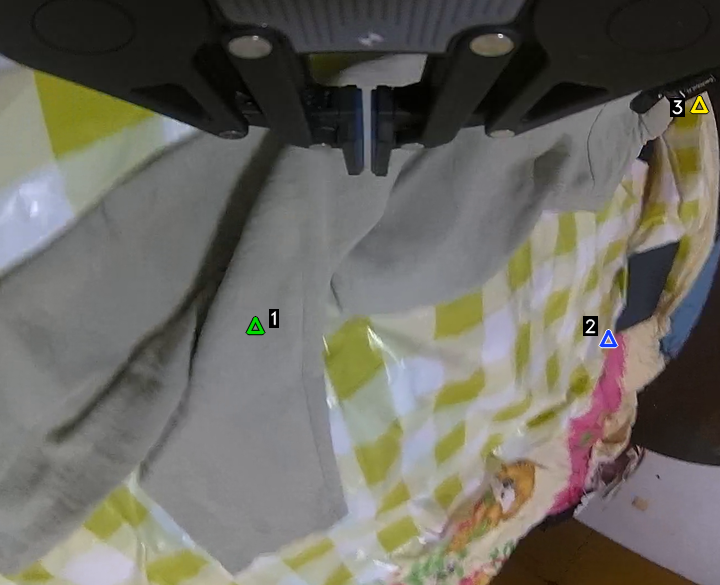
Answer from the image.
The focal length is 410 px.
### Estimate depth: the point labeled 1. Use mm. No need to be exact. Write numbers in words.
Two hundred twenty millimetres

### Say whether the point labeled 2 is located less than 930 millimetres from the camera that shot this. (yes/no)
Yes

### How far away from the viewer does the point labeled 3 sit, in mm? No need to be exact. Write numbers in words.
Five hundred forty-eight millimetres

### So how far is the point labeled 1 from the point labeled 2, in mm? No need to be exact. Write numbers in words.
Six hundred ninety-eight millimetres

